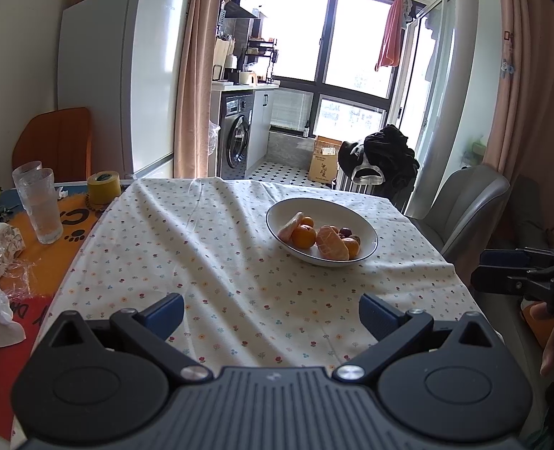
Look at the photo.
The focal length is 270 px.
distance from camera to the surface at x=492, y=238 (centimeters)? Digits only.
111.2

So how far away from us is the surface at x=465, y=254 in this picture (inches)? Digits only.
44.1

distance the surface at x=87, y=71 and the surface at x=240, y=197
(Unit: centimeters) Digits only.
96.0

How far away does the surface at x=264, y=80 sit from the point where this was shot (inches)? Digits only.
98.2

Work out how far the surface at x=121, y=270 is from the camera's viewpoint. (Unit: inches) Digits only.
13.5

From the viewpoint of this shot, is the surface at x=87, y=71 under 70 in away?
Yes.

